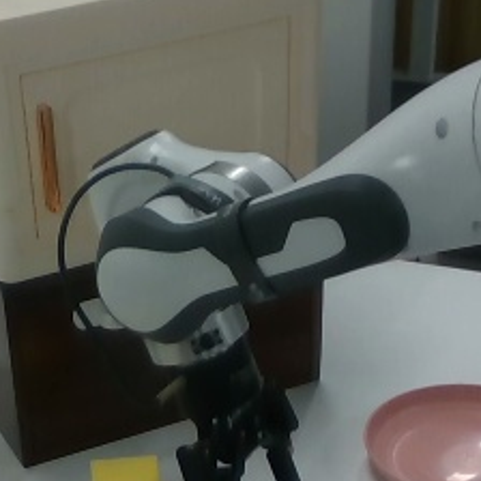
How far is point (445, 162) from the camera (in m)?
0.770
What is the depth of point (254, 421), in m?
1.115
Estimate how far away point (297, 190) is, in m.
0.824
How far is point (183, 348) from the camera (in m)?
1.056
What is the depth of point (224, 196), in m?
0.941
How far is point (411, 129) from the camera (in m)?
0.786
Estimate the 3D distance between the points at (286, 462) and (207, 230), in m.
0.357
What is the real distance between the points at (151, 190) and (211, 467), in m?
0.232
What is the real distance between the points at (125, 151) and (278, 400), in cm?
27.9
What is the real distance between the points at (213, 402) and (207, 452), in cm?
4.2
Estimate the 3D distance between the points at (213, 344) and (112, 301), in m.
0.146
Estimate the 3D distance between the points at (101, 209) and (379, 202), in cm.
29.8
